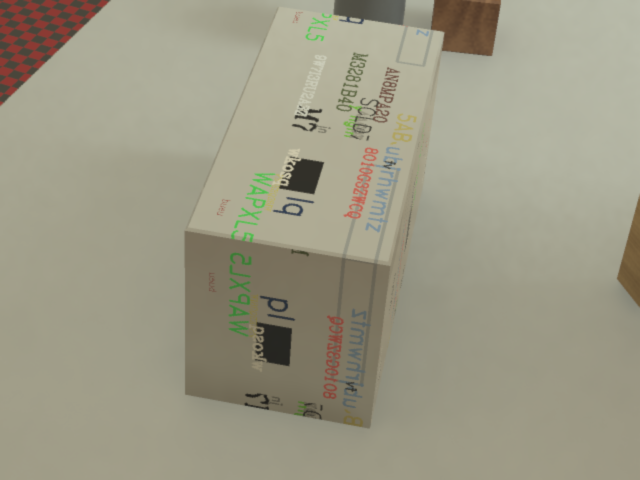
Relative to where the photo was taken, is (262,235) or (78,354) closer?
(262,235)

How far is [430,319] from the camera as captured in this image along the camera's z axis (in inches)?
19.23

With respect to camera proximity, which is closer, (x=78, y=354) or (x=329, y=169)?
(x=329, y=169)

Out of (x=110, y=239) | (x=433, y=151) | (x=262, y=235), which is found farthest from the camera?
(x=433, y=151)

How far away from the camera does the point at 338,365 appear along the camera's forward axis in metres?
0.431

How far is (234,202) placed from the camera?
16.44 inches

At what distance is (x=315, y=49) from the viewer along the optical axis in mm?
484

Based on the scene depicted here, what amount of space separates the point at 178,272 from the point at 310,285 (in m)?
0.099

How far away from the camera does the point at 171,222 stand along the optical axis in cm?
52.0

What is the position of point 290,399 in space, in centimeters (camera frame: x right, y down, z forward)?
(-0.9, 5.1, 44.5)

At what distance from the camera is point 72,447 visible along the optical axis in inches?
17.12

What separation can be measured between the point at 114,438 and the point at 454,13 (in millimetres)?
263

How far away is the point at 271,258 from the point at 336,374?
0.160 ft

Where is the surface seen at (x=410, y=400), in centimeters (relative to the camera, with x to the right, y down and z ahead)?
(3.0, 5.3, 45.9)

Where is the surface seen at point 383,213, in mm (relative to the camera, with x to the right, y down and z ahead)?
(19, -8, 418)

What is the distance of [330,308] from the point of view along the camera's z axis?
41.7 cm

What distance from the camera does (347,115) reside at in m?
0.455

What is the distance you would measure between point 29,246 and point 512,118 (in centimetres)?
20.9

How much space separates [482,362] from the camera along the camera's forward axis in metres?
0.474

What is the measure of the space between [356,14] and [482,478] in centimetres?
23.5

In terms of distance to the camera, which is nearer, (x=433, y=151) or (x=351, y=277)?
(x=351, y=277)

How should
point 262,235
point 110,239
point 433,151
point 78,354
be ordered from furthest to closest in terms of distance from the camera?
point 433,151
point 110,239
point 78,354
point 262,235

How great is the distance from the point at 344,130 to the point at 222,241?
0.215 feet
